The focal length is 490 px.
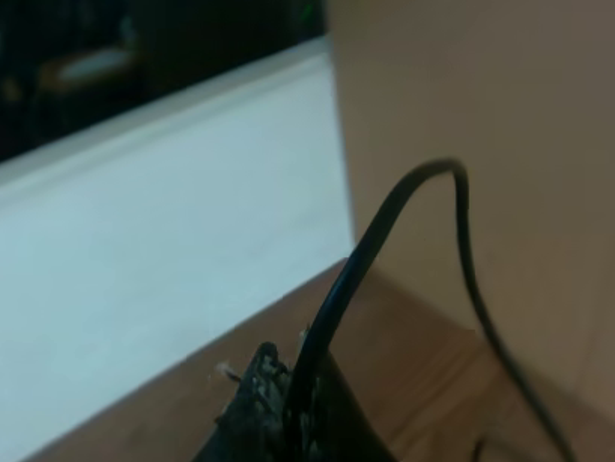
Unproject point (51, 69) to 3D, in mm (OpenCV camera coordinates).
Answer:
(-292, -184, 533)

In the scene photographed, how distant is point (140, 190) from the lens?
62.1cm

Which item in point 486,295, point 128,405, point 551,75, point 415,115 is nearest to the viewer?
point 551,75

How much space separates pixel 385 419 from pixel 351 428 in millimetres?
619

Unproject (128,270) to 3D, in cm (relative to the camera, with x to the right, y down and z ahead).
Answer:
(-24.4, 5.3, 65.3)

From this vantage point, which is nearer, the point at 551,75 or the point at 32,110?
the point at 551,75

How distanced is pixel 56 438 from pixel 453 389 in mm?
551

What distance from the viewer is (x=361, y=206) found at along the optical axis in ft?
2.668

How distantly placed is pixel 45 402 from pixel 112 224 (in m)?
0.263

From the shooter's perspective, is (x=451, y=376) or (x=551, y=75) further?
(x=451, y=376)

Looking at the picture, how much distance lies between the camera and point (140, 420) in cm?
69.0

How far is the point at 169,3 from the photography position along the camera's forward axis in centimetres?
58.6

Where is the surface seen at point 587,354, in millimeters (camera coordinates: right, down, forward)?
(318, 140, 578)

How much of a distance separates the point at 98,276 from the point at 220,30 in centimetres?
36.4

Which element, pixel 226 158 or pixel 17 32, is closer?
pixel 17 32

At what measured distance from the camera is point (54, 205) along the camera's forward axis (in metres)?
0.562

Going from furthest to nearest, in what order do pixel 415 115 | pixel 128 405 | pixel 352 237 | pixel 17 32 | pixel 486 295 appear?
pixel 352 237 → pixel 128 405 → pixel 486 295 → pixel 415 115 → pixel 17 32

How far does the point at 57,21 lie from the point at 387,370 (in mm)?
607

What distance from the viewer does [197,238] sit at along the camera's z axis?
70.0cm

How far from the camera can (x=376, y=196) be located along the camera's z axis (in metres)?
0.763

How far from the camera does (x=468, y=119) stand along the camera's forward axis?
55.6 centimetres

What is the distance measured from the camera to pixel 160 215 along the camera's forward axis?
25.66 inches

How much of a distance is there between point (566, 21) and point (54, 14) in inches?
20.33
